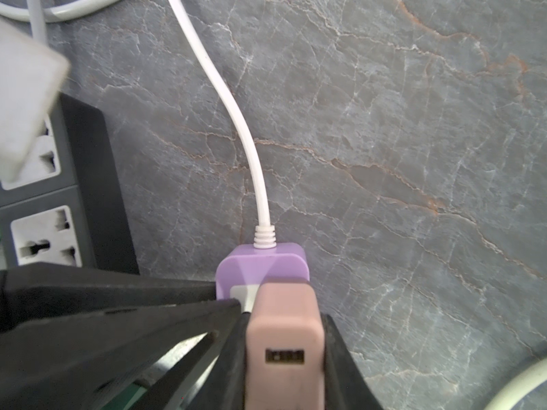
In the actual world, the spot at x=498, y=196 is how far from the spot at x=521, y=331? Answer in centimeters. 8.0 centimeters
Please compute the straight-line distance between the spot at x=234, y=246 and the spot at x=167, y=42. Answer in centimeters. 13.8 centimeters
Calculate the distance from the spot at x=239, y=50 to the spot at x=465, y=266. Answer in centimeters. 19.7 centimeters
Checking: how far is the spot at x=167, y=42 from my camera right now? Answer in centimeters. 15.7 centimeters
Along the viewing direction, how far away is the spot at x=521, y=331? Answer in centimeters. 14.0 centimeters
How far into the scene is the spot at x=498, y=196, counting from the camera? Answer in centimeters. 14.1 centimeters
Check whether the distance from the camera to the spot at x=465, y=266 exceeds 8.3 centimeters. yes
